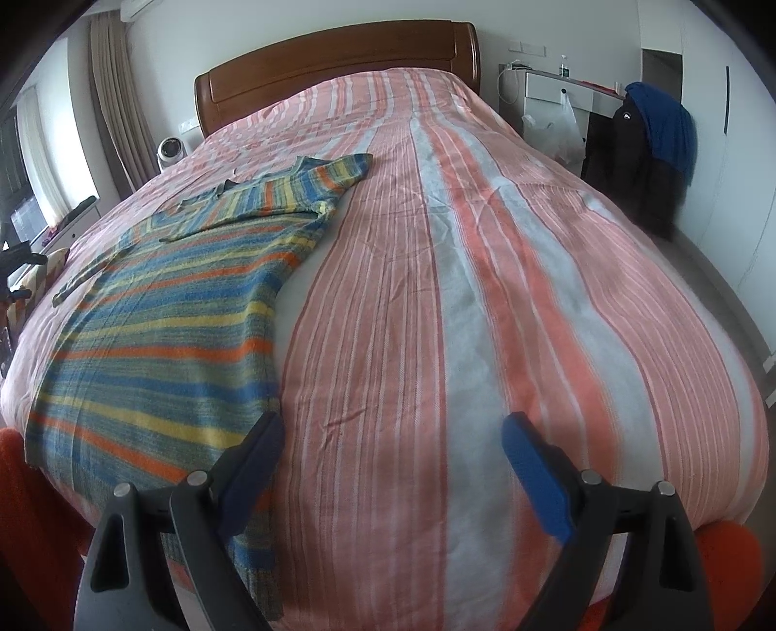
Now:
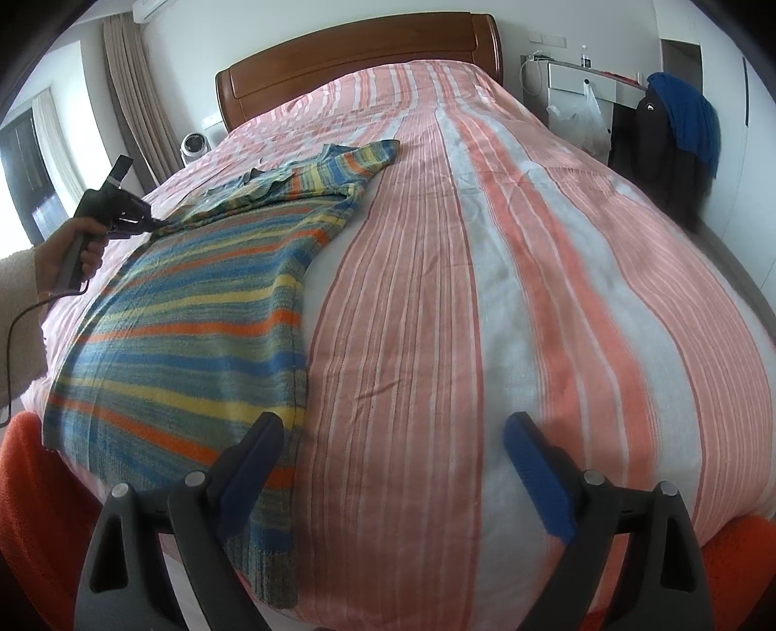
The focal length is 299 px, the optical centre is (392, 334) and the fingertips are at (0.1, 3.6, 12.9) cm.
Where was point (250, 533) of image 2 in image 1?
[235, 552]
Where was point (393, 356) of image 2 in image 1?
[360, 385]
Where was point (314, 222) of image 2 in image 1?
[285, 244]
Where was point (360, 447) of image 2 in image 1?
[330, 472]
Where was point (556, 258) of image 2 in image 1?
[522, 281]
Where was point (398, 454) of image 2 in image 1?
[366, 477]
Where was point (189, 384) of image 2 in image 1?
[168, 409]
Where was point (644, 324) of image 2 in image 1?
[609, 348]
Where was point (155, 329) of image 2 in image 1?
[132, 350]
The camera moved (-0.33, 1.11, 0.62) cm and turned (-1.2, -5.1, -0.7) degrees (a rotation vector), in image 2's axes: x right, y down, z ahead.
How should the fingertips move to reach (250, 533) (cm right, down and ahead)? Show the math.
Match in image 1: (235, 552)
Lens distortion: too large to triangulate
Depth by eye ≈ 9.3 cm
Right of the camera ≈ -5.9 cm
Down from the camera ≈ 8.2 cm
From the fingertips = (right, down, depth) − fingertips = (-5.9, 8.2, 9.3) − (0.1, 3.6, 12.9) = (-6.0, 4.6, -3.6) cm
Is that point where the fingertips would close? no
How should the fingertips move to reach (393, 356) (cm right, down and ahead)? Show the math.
Match in image 1: (360, 385)
Lens distortion: small
Without the rotation = (360, 385) rotated by (1.2, 5.1, 0.7) degrees = (386, 378)
Shift in y = 378 − 356 = 22 px
Pixels from centre = 378 − 334 = 44 px
Depth = (focal length × move down − pixels from centre × move ahead) / shift = (299 × 1.11 − 44 × 0.62) / 22 = (331.89 − 27.28) / 22 = 304.61 / 22 = 13.8 cm
Right of the camera = (x − centre x) × depth / focal length = (393 − 392) × 13.8 / 299 = 0.0 cm
Down from the camera = (y − centre y) × depth / focal length = (356 − 334) × 13.8 / 299 = 1.0 cm
From the fingertips = (right, down, depth) − fingertips = (0.0, 1.0, 13.8) − (0.1, 3.6, 12.9) = (-0.1, -2.6, 0.9) cm
Is that point where the fingertips would close? no
